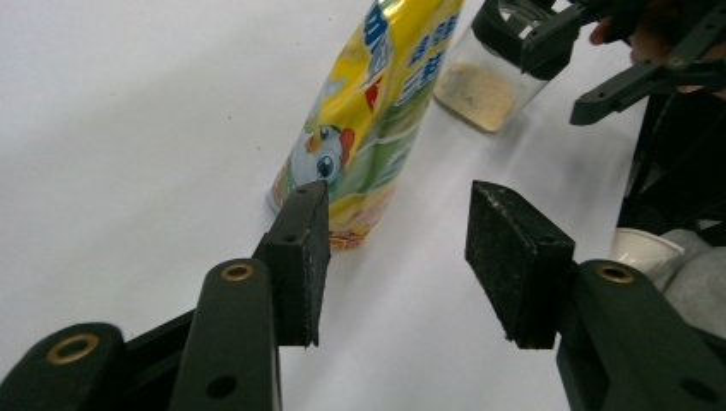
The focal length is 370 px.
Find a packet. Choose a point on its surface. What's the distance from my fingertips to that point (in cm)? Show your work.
Where the fingertips would meet: at (396, 212), depth ≈ 11.2 cm
Packet: at (351, 149), depth ≈ 14.4 cm
Ahead = object depth − fingertip depth = 14.4 − 11.2 = 3.2 cm
Right of the fingertips ≈ -1.4 cm
Down from the fingertips ≈ -2.3 cm
Total distance = √(ahead² + right² + down²) = √(3.2² + (-1.4)² + (-2.3)²) = 4.2 cm
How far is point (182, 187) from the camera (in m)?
0.21
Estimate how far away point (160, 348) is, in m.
0.07
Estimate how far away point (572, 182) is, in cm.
33.2
